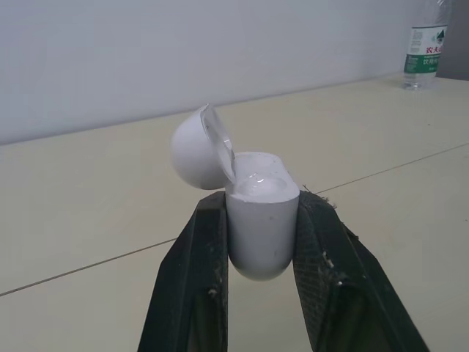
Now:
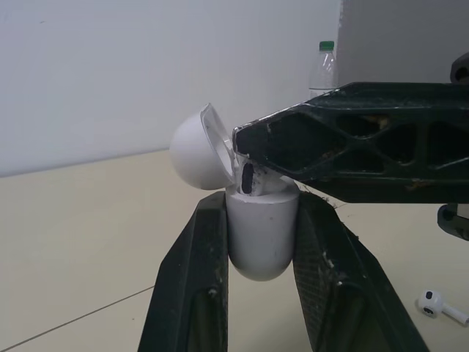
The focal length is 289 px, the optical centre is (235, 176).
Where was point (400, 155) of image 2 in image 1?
moved
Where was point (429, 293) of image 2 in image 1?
out of view
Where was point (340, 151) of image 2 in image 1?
moved
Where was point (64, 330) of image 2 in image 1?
hidden
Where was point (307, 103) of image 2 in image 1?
moved
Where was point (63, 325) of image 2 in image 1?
hidden
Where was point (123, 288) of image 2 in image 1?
hidden
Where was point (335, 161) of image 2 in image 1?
moved
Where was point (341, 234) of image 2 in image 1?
on the gripper
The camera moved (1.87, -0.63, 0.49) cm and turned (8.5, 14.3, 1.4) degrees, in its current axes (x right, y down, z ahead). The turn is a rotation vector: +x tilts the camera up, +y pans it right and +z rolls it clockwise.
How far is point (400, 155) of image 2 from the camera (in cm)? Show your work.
Same point in image 1: it moved, so can't triangulate
Depth ≈ 6.4 cm
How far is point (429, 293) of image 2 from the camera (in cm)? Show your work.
Same point in image 1: out of view, so can't triangulate
Depth ≈ 22.4 cm
